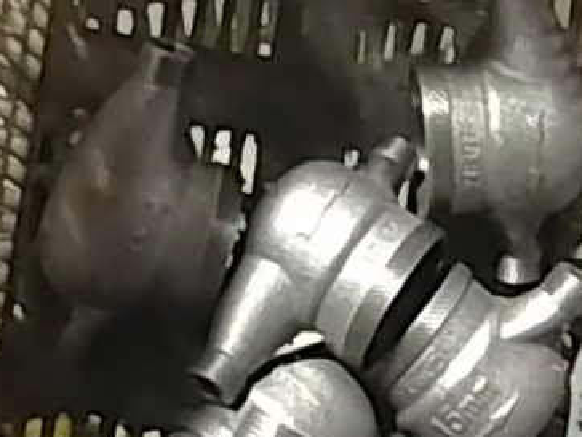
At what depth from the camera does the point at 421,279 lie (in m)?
0.537

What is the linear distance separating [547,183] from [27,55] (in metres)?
0.252

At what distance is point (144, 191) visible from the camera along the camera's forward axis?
52.9 cm

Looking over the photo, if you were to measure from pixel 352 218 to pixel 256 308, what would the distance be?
0.060 metres

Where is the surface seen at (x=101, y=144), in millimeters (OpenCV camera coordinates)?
(-85, -33, 533)

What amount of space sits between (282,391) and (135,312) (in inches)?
3.23

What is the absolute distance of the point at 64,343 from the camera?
585 millimetres

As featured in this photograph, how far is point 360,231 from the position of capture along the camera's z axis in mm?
535

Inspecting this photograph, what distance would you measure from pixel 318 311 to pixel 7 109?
0.169m

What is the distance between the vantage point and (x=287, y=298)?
537 mm

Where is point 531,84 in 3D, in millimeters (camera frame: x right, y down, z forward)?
(113, -63, 548)

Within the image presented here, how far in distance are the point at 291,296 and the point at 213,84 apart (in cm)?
13.6

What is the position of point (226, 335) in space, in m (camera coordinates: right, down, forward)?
(-0.029, 0.053, 0.535)

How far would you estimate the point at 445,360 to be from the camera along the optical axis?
0.540 meters

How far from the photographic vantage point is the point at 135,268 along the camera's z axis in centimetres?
53.4

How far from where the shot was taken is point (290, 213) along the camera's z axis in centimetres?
53.9

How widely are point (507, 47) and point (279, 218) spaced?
13.6cm

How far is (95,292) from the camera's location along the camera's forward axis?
539 mm
